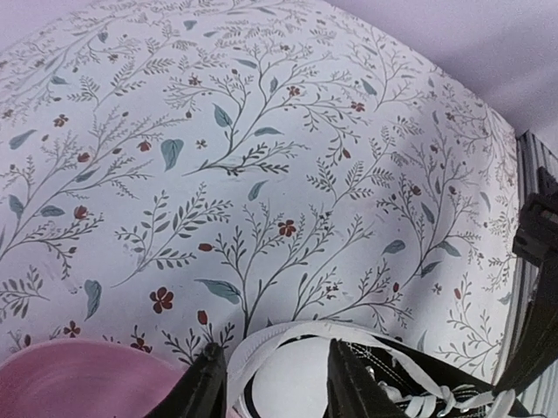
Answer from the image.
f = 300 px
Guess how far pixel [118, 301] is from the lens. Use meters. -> 0.171 m
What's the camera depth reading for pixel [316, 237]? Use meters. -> 0.226 m
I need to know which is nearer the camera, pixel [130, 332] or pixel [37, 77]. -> pixel [130, 332]
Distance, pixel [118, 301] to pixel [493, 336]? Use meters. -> 0.319 m
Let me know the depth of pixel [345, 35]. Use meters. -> 0.407 m
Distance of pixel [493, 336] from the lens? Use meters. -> 0.212 m
